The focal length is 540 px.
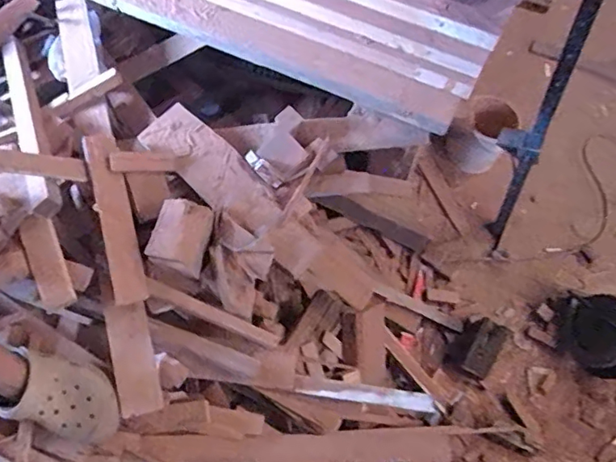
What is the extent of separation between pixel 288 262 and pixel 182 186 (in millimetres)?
243

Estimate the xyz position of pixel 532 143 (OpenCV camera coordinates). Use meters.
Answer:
(0.580, -0.227, 1.437)

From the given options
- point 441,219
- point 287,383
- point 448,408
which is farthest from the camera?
point 441,219

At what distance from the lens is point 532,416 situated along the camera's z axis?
158.6cm

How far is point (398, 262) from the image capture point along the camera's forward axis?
5.499ft

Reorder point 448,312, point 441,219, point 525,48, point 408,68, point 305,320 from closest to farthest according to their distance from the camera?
point 408,68 < point 305,320 < point 448,312 < point 441,219 < point 525,48

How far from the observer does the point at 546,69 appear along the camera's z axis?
221.0cm

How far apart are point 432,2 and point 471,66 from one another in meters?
0.136

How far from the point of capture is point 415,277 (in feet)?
5.521

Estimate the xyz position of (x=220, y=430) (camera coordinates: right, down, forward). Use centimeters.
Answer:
(-15.2, 34.7, 93.5)

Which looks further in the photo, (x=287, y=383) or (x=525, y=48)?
(x=525, y=48)

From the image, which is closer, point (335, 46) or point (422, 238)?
point (335, 46)

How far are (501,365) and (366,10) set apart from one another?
45.07 inches

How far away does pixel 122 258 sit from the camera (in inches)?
35.48

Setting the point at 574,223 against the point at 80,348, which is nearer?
the point at 80,348

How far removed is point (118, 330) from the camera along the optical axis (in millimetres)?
907

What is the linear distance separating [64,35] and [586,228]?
168.4 centimetres

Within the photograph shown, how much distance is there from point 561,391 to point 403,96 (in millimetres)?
1072

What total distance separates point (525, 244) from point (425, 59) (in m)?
1.012

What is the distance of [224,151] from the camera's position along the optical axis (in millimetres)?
1011

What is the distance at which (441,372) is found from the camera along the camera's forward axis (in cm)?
154.0

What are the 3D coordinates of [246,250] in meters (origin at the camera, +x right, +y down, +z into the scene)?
(-0.104, 0.033, 0.910)

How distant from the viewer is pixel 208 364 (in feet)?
3.090
